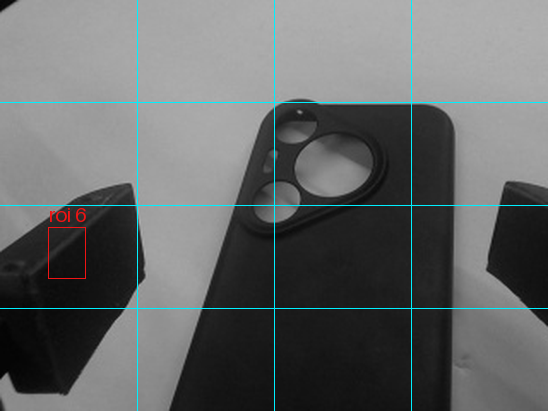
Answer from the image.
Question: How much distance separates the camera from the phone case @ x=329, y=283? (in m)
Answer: The distance from the camera to the phone case @ x=329, y=283 is 0.113 metres.

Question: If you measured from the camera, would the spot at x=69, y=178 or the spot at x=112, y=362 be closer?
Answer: Comparing the spot at x=69, y=178 with the spot at x=112, y=362, the nearer to the camera is the spot at x=112, y=362.

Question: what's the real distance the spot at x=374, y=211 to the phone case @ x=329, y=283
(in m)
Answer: In the real scene, the spot at x=374, y=211 and the phone case @ x=329, y=283 are separated by 0.028 metres, point to point.

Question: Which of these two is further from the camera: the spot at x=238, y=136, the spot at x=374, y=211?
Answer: Of the spot at x=238, y=136 and the spot at x=374, y=211, the more remote from the camera is the spot at x=238, y=136.

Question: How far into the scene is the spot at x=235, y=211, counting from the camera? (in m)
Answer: Along the camera's viewing axis, the spot at x=235, y=211 is 0.137 metres out.

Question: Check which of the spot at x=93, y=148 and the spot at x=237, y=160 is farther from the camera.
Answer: Of the two, the spot at x=93, y=148 and the spot at x=237, y=160, the farther is the spot at x=93, y=148.

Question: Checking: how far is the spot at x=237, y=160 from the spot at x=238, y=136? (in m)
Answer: A straight line from the spot at x=237, y=160 to the spot at x=238, y=136 would be 0.014 metres long.

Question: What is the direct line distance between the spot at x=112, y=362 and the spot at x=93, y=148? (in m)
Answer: Going straight from the spot at x=112, y=362 to the spot at x=93, y=148 covers 0.112 metres.

